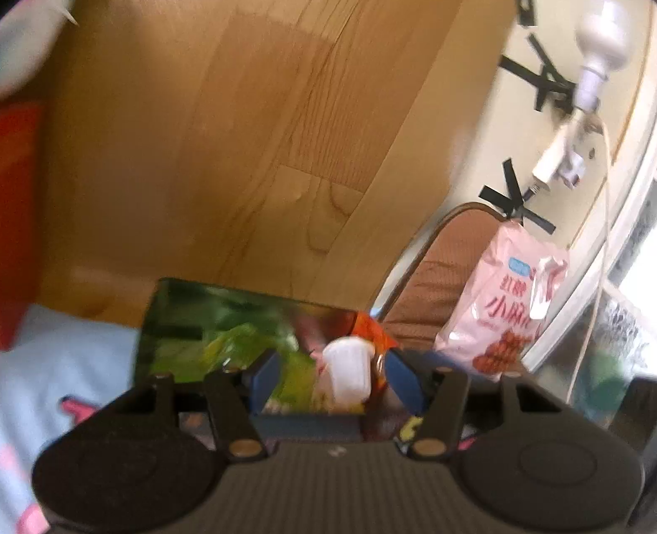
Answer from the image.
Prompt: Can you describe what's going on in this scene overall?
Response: A black gripper with blue-tipped fingers is reaching toward a box-like container holding a small white cup and colourful packaging. A pink snack packet leans nearby, with a white cable and crossed strips of black tape beside it. A wood-patterned surface fills much of the background, and pale blue fabric lies on the left.

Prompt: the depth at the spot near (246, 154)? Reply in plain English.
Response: The range from the camera to the spot near (246, 154) is 10.0 inches.

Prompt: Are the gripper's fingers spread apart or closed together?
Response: Open

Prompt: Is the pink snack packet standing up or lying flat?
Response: Propped upright

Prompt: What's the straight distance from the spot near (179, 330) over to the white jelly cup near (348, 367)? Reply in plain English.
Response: The estimated distance from the white jelly cup near (348, 367) to the spot near (179, 330) is 6.0 inches.

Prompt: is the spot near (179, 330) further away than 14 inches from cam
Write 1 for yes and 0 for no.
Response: 0

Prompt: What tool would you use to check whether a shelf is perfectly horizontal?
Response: A spirit level

